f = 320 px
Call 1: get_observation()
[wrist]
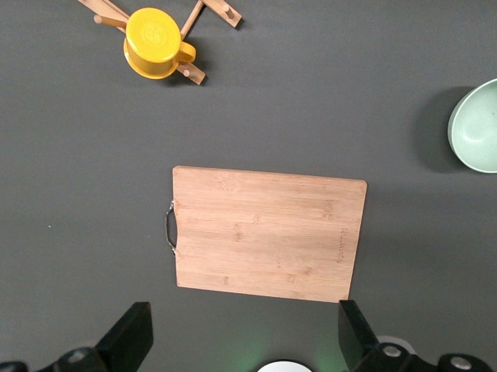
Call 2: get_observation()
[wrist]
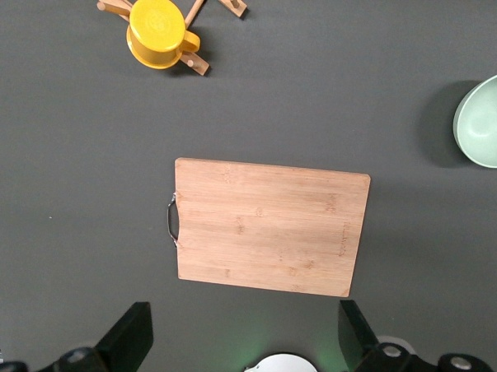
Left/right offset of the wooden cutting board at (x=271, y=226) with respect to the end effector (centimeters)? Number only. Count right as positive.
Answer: 1.9
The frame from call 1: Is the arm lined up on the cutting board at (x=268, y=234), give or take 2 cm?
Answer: Nope
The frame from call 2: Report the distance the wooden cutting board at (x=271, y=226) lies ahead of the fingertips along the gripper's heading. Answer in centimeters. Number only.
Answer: 40.6
